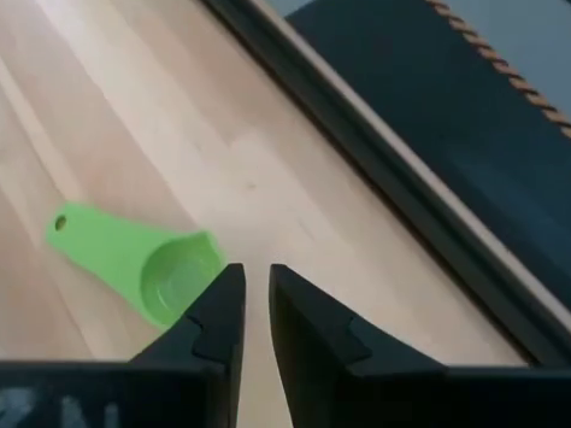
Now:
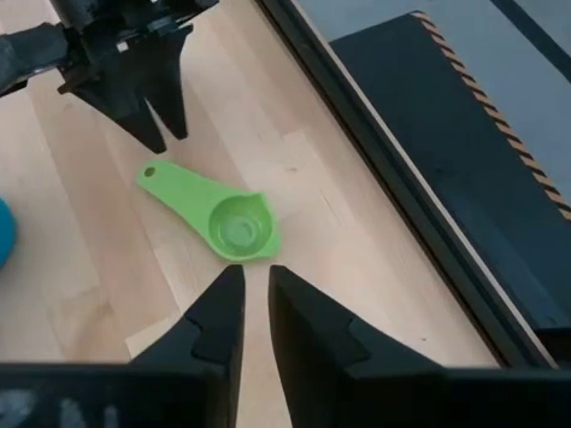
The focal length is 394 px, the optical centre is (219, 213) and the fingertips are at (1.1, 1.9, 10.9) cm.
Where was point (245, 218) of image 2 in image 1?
[187, 268]
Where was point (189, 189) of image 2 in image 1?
[113, 240]
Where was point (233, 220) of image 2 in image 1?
[172, 273]
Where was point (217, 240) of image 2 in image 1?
[155, 306]
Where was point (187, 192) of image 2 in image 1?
[110, 244]
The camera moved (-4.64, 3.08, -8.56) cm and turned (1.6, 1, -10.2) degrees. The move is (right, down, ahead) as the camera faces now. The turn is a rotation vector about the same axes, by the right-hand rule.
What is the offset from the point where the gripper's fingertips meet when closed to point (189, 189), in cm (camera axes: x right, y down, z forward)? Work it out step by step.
Same point in image 1: (113, 240)
Lens distortion: small
Corrected for the turn = (113, 240) rotated by (-1.6, -1, 10.2) degrees = (101, 231)
Parallax in x = 101 - 189 = -88 px
Pixels from centre = 101 - 219 = -118 px
Depth = (focal length · move right - pixels from centre · move ahead) / parallax = (394 · (-4.64) - (-118) · (-8.56)) / (-88) = (-1828.16 - 1010.08) / (-88) = -2838.24 / (-88) = 32.3 cm
Right of the camera = (x - centre x) · depth / focal length = (189 - 219) · 32.3 / 394 = -2.5 cm
Down from the camera = (y - centre y) · depth / focal length = (189 - 213) · 32.3 / 394 = -2.0 cm
From the fingertips = (right, down, depth) - fingertips = (-2.5, -2.0, 32.3) - (1.1, 1.9, 10.9) = (-3.6, -3.9, 21.4) cm
Between the fingers? no
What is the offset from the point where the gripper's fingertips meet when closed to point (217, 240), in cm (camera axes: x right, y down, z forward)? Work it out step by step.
Same point in image 1: (155, 306)
Lens distortion: small
Corrected for the turn = (155, 306) rotated by (-1.6, -1, 10.2) degrees = (131, 304)
Parallax in x = 131 - 217 = -86 px
Pixels from centre = 131 - 219 = -88 px
Depth = (focal length · move right - pixels from centre · move ahead) / parallax = (394 · (-4.64) - (-88) · (-8.56)) / (-86) = (-1828.16 - 753.28) / (-86) = -2581.44 / (-86) = 30.0 cm
Right of the camera = (x - centre x) · depth / focal length = (217 - 219) · 30.0 / 394 = -0.2 cm
Down from the camera = (y - centre y) · depth / focal length = (240 - 213) · 30.0 / 394 = 2.1 cm
From the fingertips = (right, down, depth) - fingertips = (-0.2, 2.1, 30.0) - (1.1, 1.9, 10.9) = (-1.3, 0.2, 19.1) cm
Between the fingers? no
